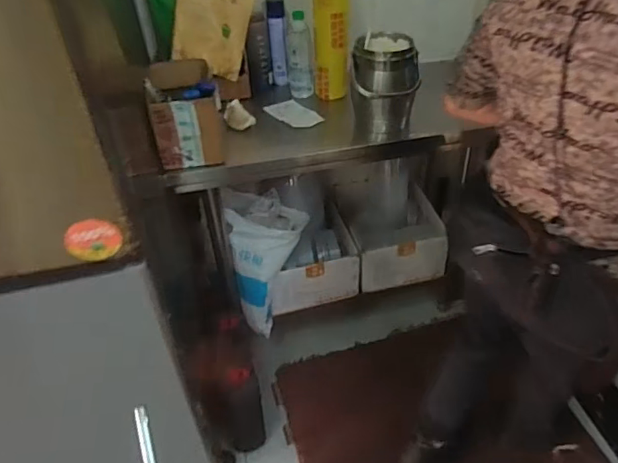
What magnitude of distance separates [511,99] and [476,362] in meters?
0.736

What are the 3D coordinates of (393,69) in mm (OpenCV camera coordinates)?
(199, -379, 1167)

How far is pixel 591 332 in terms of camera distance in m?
0.775

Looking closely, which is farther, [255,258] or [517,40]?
[255,258]

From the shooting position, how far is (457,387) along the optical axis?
127.3cm

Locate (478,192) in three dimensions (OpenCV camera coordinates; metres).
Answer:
(0.298, -0.069, 0.868)

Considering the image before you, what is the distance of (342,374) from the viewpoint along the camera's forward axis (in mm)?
1578

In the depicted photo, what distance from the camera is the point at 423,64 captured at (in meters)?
1.397

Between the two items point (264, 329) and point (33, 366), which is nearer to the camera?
point (33, 366)

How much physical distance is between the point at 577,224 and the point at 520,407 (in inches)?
25.95

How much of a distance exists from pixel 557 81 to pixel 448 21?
2.551 feet

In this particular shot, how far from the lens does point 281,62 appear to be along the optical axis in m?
1.450

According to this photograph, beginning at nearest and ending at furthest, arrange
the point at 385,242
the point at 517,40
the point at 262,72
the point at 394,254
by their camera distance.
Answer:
the point at 517,40, the point at 262,72, the point at 394,254, the point at 385,242

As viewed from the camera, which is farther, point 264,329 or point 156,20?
point 264,329

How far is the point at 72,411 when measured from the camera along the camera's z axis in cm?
131.3

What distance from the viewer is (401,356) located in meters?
1.545

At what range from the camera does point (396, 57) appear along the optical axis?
1.149 m

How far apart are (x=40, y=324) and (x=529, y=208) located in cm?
105.3

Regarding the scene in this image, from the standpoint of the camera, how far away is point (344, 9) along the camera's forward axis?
4.102 ft

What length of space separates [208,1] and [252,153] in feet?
1.263

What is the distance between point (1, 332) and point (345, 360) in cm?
90.0

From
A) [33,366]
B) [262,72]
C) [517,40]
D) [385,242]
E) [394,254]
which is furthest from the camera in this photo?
[385,242]

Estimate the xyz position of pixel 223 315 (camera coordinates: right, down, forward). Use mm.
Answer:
(-233, 233, 1482)
